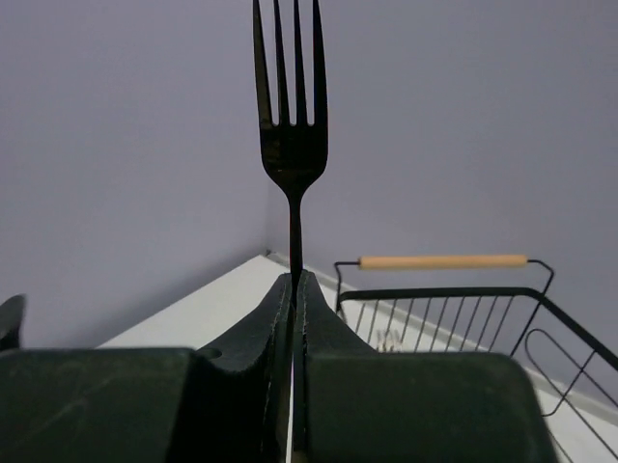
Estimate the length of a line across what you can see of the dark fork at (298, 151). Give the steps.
True span ≈ 2.2 cm
Endpoints: (262, 154), (327, 150)
Span in the image = √((327 - 262)² + (154 - 150)²) = 65 px
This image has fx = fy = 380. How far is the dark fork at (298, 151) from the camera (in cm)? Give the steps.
Depth = focal length · true span / span in the image = 380 · 2.2 / 65 = 12.9 cm
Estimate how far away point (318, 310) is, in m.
0.103
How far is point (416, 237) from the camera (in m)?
0.645
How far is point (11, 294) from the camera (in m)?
0.466
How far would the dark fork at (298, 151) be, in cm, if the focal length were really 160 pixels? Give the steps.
Depth = focal length · true span / span in the image = 160 · 2.2 / 65 = 5.4 cm
